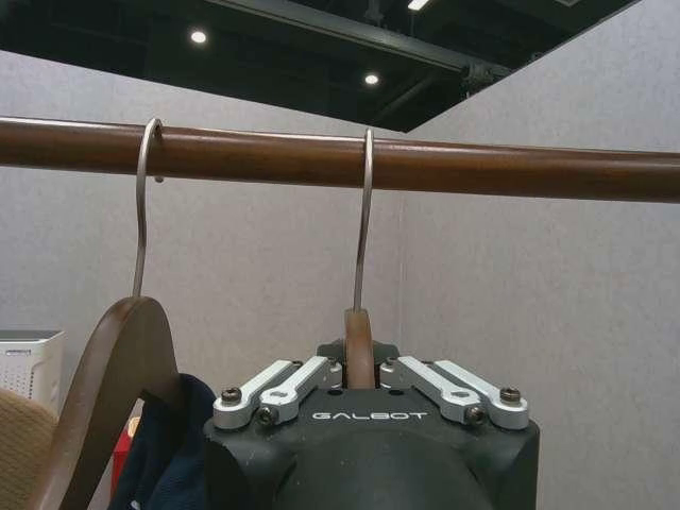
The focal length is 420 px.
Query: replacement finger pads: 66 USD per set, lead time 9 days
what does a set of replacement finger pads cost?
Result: A set of replacement finger pads costs 66 USD.
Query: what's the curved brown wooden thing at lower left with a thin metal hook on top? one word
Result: Hanger
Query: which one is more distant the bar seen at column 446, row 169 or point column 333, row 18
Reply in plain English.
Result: Point column 333, row 18.
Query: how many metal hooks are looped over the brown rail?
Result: Two metal hooks are looped over the rail.
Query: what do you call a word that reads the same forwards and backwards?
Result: It's called a palindrome.
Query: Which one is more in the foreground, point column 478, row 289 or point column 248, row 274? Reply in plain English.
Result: That would be point column 478, row 289.
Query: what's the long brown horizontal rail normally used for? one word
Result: Hanging
